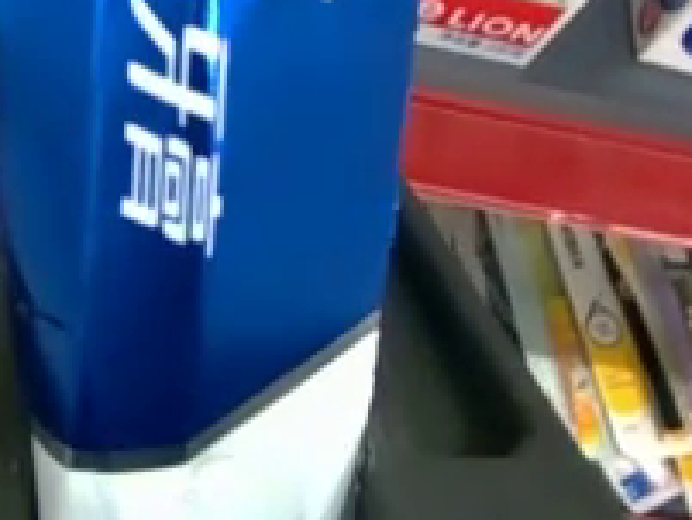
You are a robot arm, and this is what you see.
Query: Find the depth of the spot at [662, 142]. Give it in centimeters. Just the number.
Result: 43.7
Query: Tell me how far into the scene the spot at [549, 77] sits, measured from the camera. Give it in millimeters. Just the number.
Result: 426
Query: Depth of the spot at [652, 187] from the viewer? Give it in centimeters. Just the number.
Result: 44.6
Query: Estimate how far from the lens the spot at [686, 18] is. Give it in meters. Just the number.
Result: 0.432
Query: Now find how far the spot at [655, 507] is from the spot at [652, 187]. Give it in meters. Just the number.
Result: 0.465
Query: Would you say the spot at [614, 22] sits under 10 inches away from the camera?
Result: no
